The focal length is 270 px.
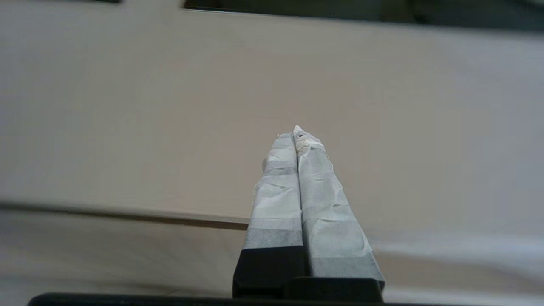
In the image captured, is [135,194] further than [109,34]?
No

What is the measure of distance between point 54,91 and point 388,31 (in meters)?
0.390

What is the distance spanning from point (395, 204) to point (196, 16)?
0.319m

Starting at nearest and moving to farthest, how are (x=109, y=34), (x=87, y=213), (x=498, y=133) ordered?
(x=87, y=213) → (x=498, y=133) → (x=109, y=34)

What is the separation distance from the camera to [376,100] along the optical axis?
0.290 m

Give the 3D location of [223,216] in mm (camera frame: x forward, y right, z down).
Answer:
(226, -41, 52)

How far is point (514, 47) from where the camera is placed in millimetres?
334

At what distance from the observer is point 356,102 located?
288 millimetres

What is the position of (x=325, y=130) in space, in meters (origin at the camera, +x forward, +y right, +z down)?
(0.271, 0.052, -0.023)

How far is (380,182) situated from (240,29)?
0.244m

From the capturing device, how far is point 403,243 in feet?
0.723

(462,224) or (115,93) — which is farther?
(115,93)

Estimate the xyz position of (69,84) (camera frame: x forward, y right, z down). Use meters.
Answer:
(0.290, -0.218, -0.075)

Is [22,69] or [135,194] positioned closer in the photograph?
[135,194]

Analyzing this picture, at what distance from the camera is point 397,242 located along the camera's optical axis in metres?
0.220

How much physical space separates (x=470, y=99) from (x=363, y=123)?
5.02 inches

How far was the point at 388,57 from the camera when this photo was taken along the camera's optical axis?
32.2 centimetres

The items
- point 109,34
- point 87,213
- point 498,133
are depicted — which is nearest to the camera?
point 87,213

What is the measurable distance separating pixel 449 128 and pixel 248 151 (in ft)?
0.668

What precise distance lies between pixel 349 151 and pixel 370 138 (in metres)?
0.027

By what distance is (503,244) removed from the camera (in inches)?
8.76

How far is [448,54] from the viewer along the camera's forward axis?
326 millimetres

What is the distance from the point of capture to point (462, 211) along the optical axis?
0.234 metres
